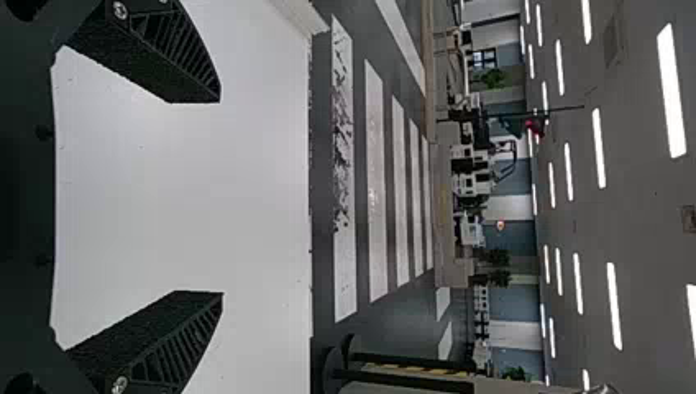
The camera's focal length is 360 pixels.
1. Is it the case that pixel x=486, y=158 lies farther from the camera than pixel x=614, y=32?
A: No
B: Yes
B: Yes
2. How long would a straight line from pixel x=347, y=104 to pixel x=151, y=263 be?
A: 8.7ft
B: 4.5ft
A: 8.7ft
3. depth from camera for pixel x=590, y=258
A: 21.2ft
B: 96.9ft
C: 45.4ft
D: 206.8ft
A: 21.2ft
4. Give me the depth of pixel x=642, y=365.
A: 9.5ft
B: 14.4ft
B: 14.4ft
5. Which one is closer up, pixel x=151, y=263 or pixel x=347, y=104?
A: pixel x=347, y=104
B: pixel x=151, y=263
B: pixel x=151, y=263
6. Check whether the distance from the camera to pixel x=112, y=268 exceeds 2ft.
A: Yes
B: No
B: No
